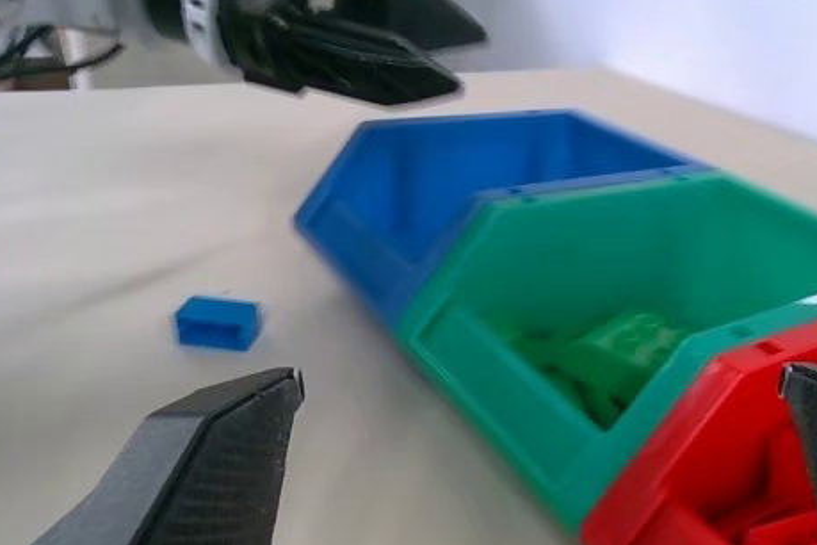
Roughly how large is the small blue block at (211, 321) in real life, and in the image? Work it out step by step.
True size ≈ 3.5 cm
Edge pixels: (174, 318), (259, 327)
Apparent size = sqrt((259 - 174)^2 + (327 - 318)^2) = 85 px
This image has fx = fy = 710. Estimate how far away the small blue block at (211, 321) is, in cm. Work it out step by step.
Distance from the camera = focal length * true size / apparent size = 710 * 3.5 / 85 = 29.2 cm
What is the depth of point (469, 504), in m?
0.242
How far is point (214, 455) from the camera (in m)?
0.072
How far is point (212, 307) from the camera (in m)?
0.305
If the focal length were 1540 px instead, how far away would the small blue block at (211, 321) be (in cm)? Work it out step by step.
Distance from the camera = focal length * true size / apparent size = 1540 * 3.5 / 85 = 63.4 cm
